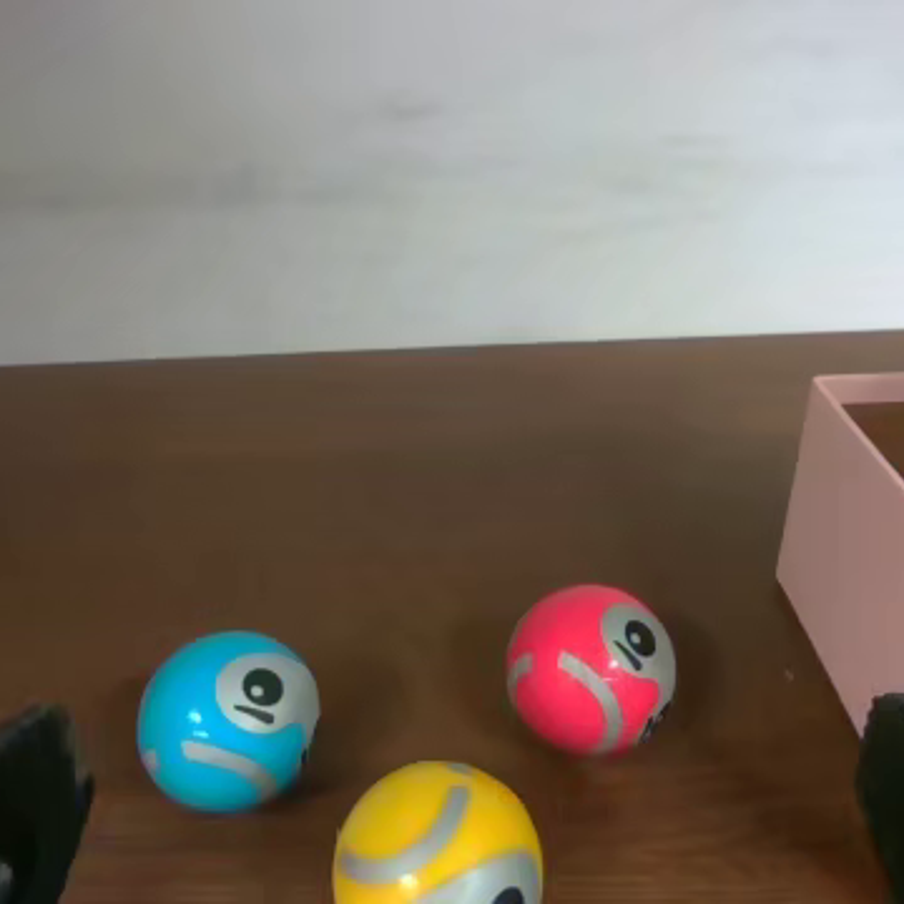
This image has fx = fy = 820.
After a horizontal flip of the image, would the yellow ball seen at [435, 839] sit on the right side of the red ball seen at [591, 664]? yes
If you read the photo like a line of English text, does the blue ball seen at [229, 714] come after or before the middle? before
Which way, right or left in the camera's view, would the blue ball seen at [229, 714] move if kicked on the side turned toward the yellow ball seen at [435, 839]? left
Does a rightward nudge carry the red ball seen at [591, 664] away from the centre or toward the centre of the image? away from the centre
